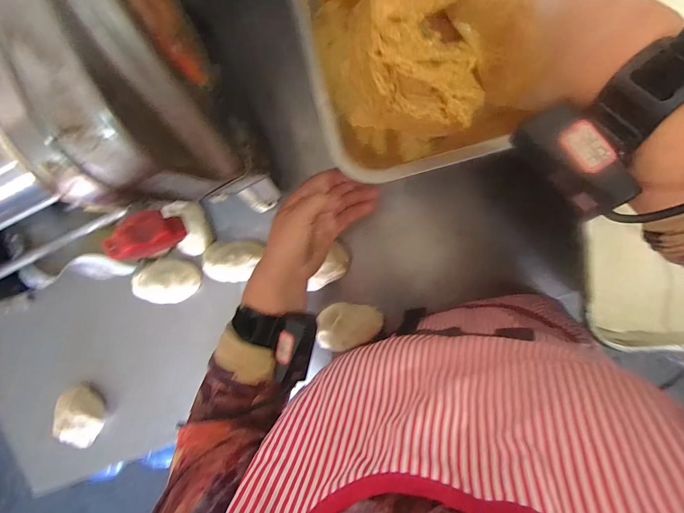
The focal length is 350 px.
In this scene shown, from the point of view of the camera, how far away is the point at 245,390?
0.350 metres

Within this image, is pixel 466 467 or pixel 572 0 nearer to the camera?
pixel 572 0

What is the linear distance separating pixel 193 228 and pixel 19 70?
1.143 ft

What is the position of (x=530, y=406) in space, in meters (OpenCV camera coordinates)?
(0.148, 0.119, 0.276)

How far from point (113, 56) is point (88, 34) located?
0.49 inches

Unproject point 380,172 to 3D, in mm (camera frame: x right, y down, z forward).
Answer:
(40, -86, 362)

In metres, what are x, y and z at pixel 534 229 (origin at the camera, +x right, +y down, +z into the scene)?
(0.308, -0.043, 0.562)

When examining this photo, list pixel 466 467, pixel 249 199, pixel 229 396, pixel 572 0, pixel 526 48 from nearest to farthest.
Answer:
pixel 572 0, pixel 526 48, pixel 466 467, pixel 229 396, pixel 249 199

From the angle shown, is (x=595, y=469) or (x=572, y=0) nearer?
(x=572, y=0)

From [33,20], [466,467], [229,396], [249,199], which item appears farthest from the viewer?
[249,199]

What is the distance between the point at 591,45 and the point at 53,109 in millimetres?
274

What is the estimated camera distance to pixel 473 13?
205mm

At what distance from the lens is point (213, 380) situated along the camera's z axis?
1.164 ft

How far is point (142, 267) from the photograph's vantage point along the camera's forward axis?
1.678ft

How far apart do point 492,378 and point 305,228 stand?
0.703ft

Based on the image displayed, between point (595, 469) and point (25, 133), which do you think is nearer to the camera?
point (25, 133)

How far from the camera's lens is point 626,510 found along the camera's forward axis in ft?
0.668

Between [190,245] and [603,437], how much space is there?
1.620 feet

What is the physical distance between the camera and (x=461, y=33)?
213mm

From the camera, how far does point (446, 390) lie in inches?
11.87

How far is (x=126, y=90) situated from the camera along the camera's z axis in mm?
183

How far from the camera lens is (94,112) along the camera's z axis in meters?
0.164

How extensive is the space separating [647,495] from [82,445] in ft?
2.227
